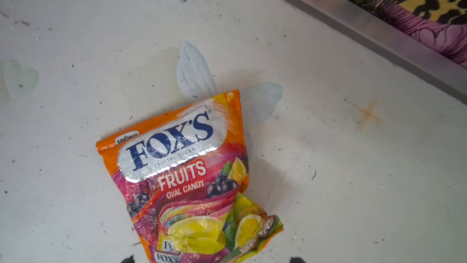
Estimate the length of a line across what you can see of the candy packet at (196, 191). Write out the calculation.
Actual size ≈ 11.0 cm
Endpoints: (131, 220), (248, 168)
Apparent size = √((248 − 131)² + (220 − 168)²) = 128 px
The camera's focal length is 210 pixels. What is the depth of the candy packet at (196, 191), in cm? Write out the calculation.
Distance from the camera = focal length × actual size / apparent size = 210 × 11.0 / 128 = 18.0 cm
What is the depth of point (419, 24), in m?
0.204
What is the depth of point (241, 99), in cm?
19.9
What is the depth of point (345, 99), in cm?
20.1
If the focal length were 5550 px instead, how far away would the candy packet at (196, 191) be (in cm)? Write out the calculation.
Distance from the camera = focal length × actual size / apparent size = 5550 × 11.0 / 128 = 477.0 cm
